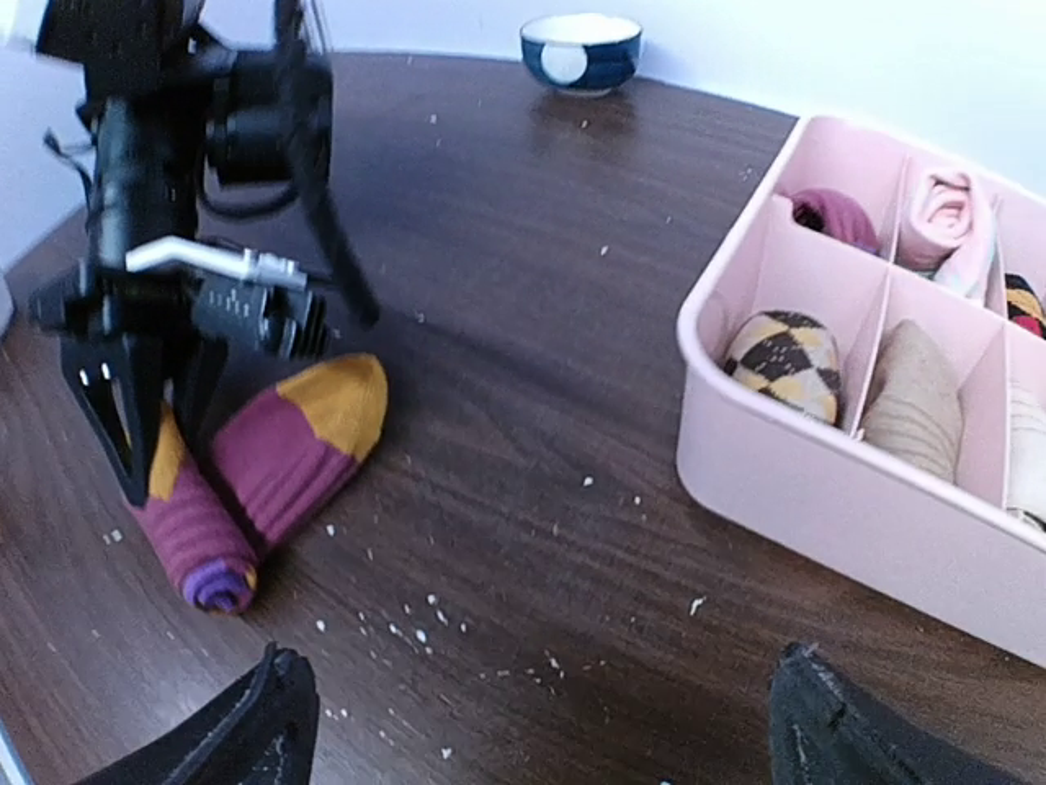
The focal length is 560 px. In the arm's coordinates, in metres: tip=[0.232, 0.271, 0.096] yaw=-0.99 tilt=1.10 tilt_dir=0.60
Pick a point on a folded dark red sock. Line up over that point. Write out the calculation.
Folded dark red sock: pixel (270, 466)
Going straight down, the gripper lands at: (553, 725)
Error right in the image ≈ -0.117 m
Error up in the image ≈ 0.097 m
Image right, in the arm's axes = (cos(yaw), sin(yaw)) = (cos(-0.99), sin(-0.99)) = (0.549, -0.836)
Image up, in the arm's axes = (-sin(yaw), cos(yaw)) = (0.836, 0.549)
Move = error right × image right + error up × image up = -0.117 × (0.549, -0.836) + 0.097 × (0.836, 0.549) = (0.017, 0.151) m
Target = tip + move = (0.232, 0.271) + (0.017, 0.151) = (0.249, 0.422) m
Length of the move = √(0.017² + 0.151²) = 0.152 m
Lined up before the move (within 0.02 m)? 0.152 ≥ 0.02, so no
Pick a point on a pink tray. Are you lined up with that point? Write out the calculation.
Pink tray: pixel (785, 475)
Going straight down, the gripper lands at: (553, 725)
Error right in the image ≈ 0.075 m
Error up in the image ≈ 0.063 m
Image right, in the arm's axes = (cos(yaw), sin(yaw)) = (cos(-0.99), sin(-0.99)) = (0.549, -0.836)
Image up, in the arm's axes = (-sin(yaw), cos(yaw)) = (0.836, 0.549)
Move = error right × image right + error up × image up = 0.075 × (0.549, -0.836) + 0.063 × (0.836, 0.549) = (0.094, -0.028) m
Target = tip + move = (0.232, 0.271) + (0.094, -0.028) = (0.326, 0.243) m
Length of the move = √(0.094² + (-0.028)²) = 0.098 m
Lined up (within 0.02 m)? 0.098 ≥ 0.02, so no
